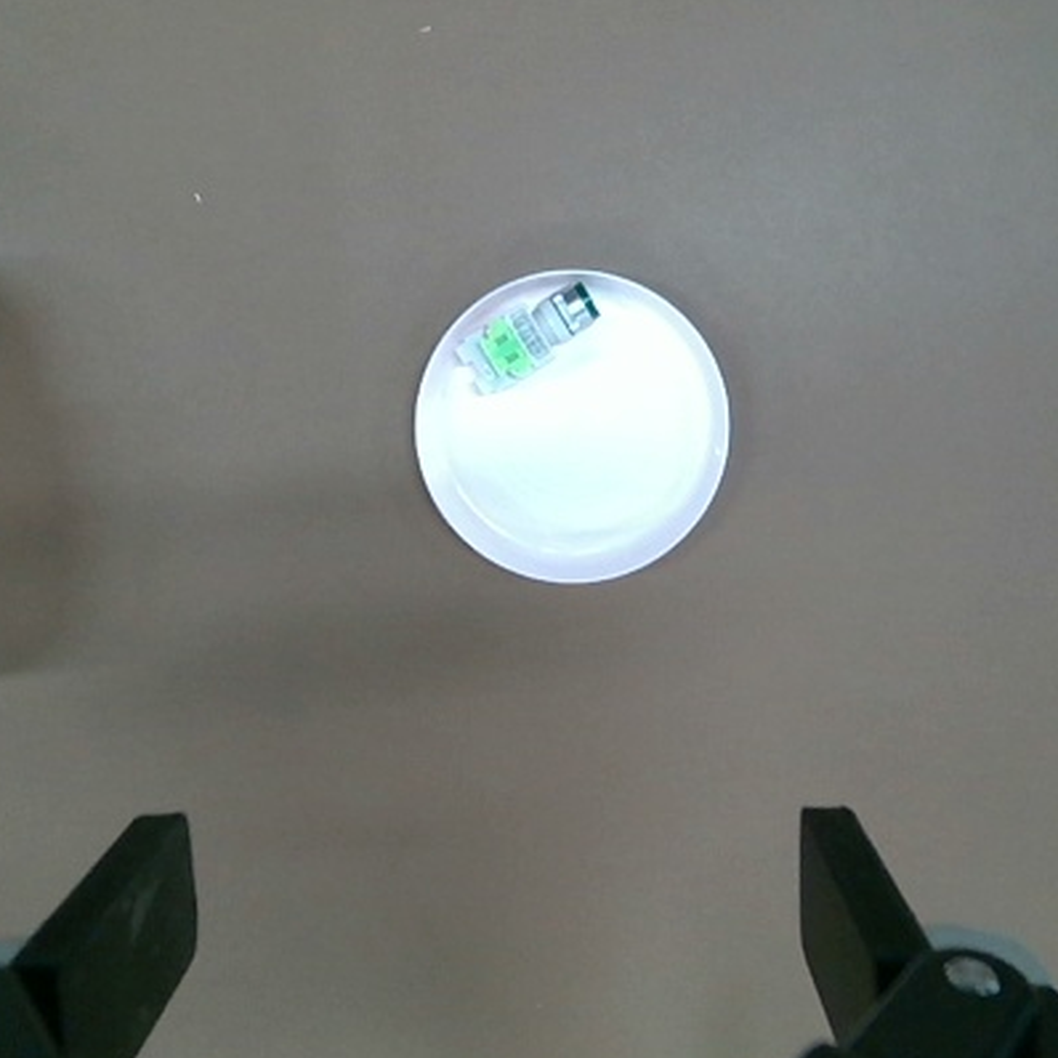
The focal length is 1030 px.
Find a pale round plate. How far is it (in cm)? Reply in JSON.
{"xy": [578, 471], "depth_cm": 61.9}
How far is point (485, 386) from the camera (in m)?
0.601
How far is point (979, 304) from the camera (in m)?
0.604
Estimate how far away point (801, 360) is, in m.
0.611
